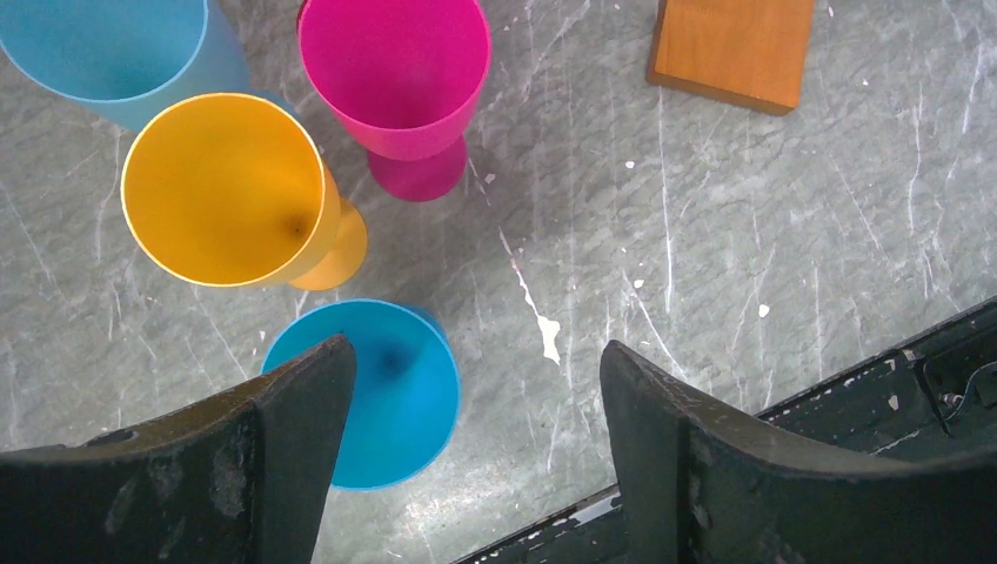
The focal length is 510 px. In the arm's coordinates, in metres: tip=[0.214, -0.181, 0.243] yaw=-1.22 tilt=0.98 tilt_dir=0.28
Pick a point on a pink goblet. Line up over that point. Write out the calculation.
Pink goblet: pixel (396, 53)
Going straight down, the gripper lands at: (454, 335)
Offset right in the image ≈ -0.038 m
Offset up in the image ≈ 0.156 m
Image right, in the arm's axes = (cos(yaw), sin(yaw)) = (cos(-1.22), sin(-1.22)) = (0.344, -0.939)
Image up, in the arm's axes = (-sin(yaw), cos(yaw)) = (0.939, 0.344)
Move = offset right · image right + offset up · image up = -0.038 · (0.344, -0.939) + 0.156 · (0.939, 0.344) = (0.133, 0.089) m
New position = tip + move = (0.214, -0.181) + (0.133, 0.089) = (0.347, -0.092) m
Length of the move = √(0.133² + 0.089²) = 0.160 m
Lined up before moving (within 0.02 m)? 0.160 ≥ 0.02, so no
